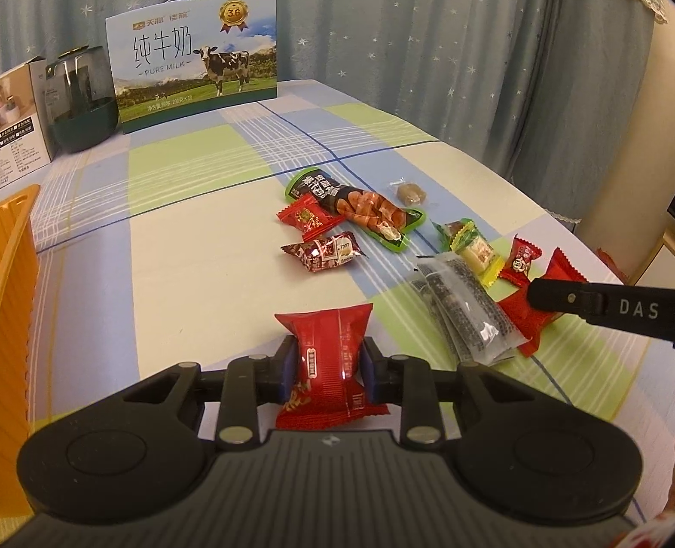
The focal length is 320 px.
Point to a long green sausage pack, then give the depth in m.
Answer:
[360, 204], 0.240 m

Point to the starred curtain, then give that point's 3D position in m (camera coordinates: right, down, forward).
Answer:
(424, 58), at (0.287, -0.694, 0.839)

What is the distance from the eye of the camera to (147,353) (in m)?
0.162

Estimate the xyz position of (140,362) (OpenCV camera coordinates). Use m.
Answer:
(-0.115, 0.053, 0.158)

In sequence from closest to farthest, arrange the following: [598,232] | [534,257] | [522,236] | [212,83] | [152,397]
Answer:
[152,397] < [534,257] < [522,236] < [212,83] < [598,232]

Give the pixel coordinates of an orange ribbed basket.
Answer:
(13, 294)

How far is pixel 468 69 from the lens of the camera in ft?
2.788

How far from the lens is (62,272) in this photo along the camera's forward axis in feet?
0.643

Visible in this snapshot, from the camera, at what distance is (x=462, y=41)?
785mm

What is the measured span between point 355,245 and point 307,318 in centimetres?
8.6

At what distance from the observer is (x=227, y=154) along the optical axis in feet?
1.093

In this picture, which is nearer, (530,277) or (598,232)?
(530,277)

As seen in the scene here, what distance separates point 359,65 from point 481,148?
0.580 meters

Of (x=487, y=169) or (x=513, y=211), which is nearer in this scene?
(x=513, y=211)

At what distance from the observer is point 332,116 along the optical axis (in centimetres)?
43.3

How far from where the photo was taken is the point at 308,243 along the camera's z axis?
0.218 meters

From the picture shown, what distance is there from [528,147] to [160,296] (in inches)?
52.71

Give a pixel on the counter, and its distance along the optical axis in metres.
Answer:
(188, 273), 0.209 metres

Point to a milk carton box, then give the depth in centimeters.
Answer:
(193, 62), 38.5 centimeters

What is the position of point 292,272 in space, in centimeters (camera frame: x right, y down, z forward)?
(-3.1, -0.1, 21.8)

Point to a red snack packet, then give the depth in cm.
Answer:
[328,362], 13.3 cm

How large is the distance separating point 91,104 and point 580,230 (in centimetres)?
177.8

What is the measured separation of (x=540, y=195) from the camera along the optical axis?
1.045 meters
